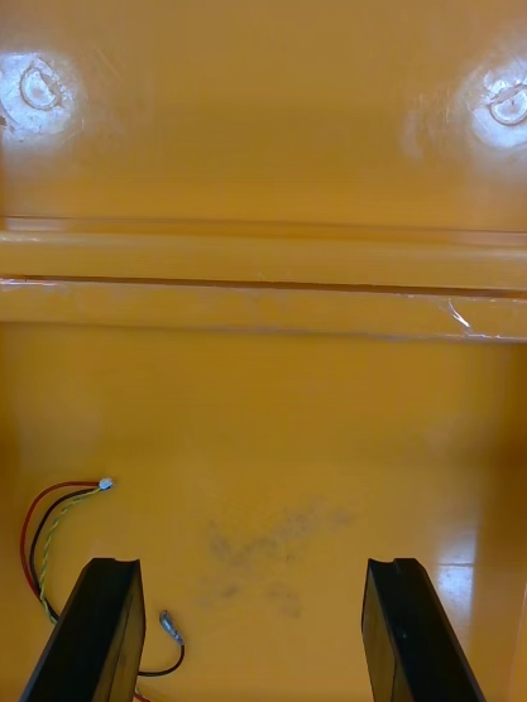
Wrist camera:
Range to the spot at pixel [293, 599]? I need it in inches. Answer: 10.9 inches.
Which is closer to the camera if you compare the spot at pixel [169, 371] and the spot at pixel [497, 654]? Answer: The spot at pixel [169, 371].
Quick one: depth of the spot at pixel [288, 376]? I need it in inches. Answer: 9.7 inches.
At what distance from the camera does the spot at pixel [472, 568] appear? I need it in inches. Answer: 10.8 inches.
I need the actual distance from the spot at pixel [472, 568] to the spot at pixel [231, 370], not the on-screen one. I need it in inches. Answer: 6.7 inches.
What's the z-distance of the spot at pixel [408, 529] from the camera? I need it in inches. Answer: 10.6 inches.
